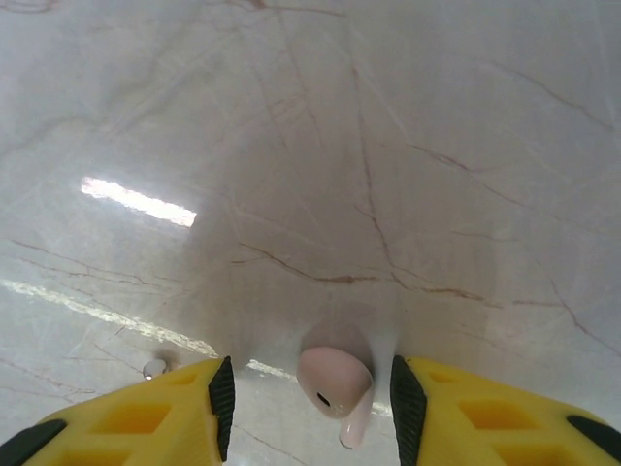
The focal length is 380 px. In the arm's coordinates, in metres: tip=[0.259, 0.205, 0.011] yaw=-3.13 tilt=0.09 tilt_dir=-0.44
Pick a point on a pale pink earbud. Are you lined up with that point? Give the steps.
Pale pink earbud: pixel (335, 383)
Spot straight below the gripper: (312, 378)
Offset right in the picture ≈ 0.006 m
Offset up in the picture ≈ 0.003 m
Picture right, in the arm's axes = (cos(yaw), sin(yaw)) = (cos(-3.13), sin(-3.13)) = (-1.000, -0.012)
Picture up, in the arm's axes = (-sin(yaw), cos(yaw)) = (0.012, -1.000)
Move = offset right × picture right + offset up × picture up = 0.006 × (-1.000, -0.012) + 0.003 × (0.012, -1.000) = (-0.006, -0.003) m
Target = tip + move = (0.259, 0.205) + (-0.006, -0.003) = (0.253, 0.202) m
Distance to move = √((-0.006)² + (-0.003)²) = 0.007 m
Lined up (within 0.02 m)? 0.007 < 0.02, so yes
